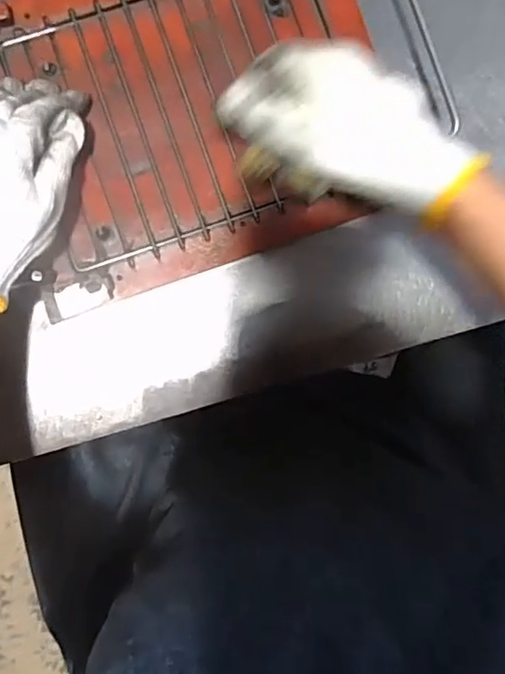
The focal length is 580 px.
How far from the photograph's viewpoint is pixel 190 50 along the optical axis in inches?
17.03

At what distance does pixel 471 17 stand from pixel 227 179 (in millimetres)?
249

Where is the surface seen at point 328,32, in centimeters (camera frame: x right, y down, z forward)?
(5.8, -23.4, 43.6)

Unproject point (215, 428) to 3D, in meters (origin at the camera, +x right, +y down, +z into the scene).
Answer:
(-0.028, 0.068, 0.442)

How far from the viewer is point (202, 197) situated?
0.436 m

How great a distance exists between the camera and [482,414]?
1.982 feet

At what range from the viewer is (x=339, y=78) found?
313 millimetres

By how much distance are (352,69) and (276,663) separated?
0.953 ft

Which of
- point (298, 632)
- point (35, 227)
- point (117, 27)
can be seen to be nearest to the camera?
point (298, 632)

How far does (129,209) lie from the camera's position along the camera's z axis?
0.432 m

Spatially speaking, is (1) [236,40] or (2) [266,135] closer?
(2) [266,135]

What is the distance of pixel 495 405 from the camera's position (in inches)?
24.50

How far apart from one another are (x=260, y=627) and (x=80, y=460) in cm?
33.5

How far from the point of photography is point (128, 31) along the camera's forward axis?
1.407 feet

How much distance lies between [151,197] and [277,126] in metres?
0.143

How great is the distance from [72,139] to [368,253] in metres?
0.237

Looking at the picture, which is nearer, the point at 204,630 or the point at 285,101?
the point at 204,630

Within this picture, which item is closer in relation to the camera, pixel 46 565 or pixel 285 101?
pixel 285 101

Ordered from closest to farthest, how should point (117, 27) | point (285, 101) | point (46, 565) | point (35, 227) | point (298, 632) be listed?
point (298, 632) → point (285, 101) → point (35, 227) → point (117, 27) → point (46, 565)

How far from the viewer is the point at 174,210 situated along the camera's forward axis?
434 mm

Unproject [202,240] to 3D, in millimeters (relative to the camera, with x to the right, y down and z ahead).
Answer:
(-39, -74, 437)

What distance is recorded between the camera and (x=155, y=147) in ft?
1.420

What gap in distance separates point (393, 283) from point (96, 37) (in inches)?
11.71
